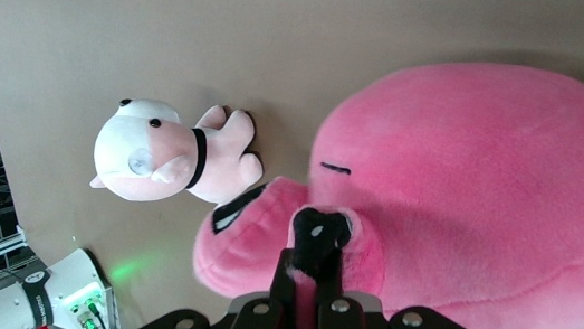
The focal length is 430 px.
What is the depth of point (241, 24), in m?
0.515
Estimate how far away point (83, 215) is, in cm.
107.1
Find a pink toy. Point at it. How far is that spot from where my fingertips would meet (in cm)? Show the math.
Where the fingertips would meet: pixel (311, 272), depth ≈ 16.4 cm
Pink toy: pixel (150, 158), depth ≈ 43.9 cm
Forward = object depth − fingertip depth = 43.9 − 16.4 = 27.5 cm
Right of the fingertips ≈ -18.3 cm
Down from the fingertips ≈ -1.5 cm
Straight-line distance = √(forward² + right² + down²) = √(27.5² + (-18.3)² + (-1.5)²) = 33.1 cm
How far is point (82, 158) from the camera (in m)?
0.977
